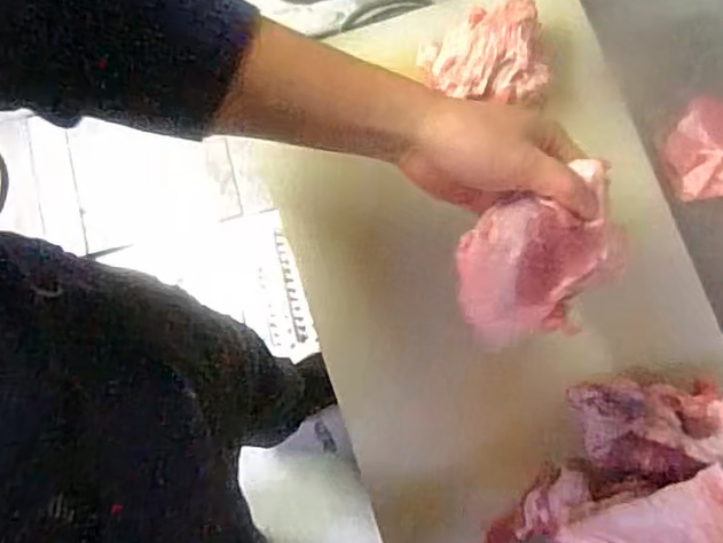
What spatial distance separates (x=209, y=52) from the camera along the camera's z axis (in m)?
0.418

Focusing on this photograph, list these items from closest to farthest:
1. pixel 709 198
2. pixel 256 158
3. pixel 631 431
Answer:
1. pixel 631 431
2. pixel 709 198
3. pixel 256 158

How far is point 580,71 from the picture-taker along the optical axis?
0.549 m

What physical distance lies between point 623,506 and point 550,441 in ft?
0.236

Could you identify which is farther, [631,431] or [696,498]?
[631,431]

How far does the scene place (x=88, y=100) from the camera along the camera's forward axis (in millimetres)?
419

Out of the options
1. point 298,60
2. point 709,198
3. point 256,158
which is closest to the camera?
point 298,60

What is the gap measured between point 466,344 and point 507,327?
13.3 centimetres

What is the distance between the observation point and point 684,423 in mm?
482

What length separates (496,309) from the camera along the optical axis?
16.63 inches

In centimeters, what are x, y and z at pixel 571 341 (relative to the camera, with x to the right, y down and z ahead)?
(15.7, 5.2, 53.9)

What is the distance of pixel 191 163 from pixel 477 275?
3.340 ft

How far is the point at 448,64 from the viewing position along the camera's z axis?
0.550 m

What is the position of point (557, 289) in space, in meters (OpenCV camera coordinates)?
(0.112, 0.010, 0.411)

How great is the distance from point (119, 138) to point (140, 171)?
69 millimetres

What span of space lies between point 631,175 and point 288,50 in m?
0.266

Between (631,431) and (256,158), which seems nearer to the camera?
(631,431)

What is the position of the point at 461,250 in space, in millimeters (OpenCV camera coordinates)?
(59, -13, 425)

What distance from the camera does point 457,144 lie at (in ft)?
1.387

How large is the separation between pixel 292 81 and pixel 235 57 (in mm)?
35

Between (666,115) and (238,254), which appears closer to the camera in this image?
(666,115)

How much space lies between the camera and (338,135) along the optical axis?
437 mm

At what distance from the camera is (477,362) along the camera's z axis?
1.824ft
